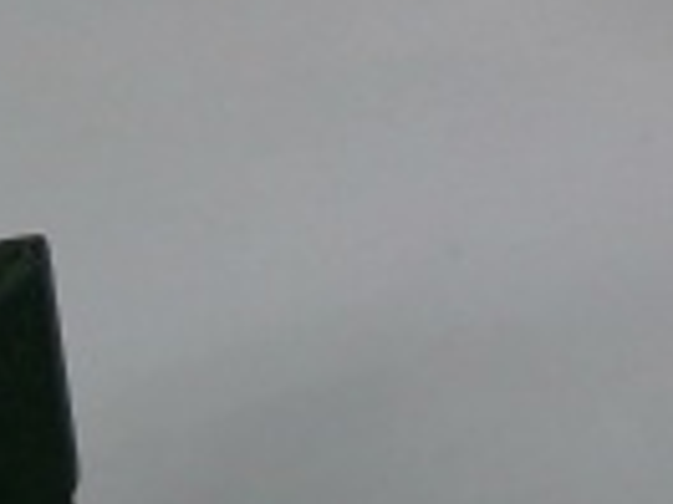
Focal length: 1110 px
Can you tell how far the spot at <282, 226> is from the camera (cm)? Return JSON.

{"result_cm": 19.9}

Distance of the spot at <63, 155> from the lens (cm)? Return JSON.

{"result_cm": 20.8}

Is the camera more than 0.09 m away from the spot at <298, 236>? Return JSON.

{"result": true}

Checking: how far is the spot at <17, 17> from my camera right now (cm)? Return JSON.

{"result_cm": 22.7}

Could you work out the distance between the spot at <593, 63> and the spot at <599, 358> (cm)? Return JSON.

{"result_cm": 6.9}

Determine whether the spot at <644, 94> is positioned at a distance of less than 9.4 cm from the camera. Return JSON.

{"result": false}

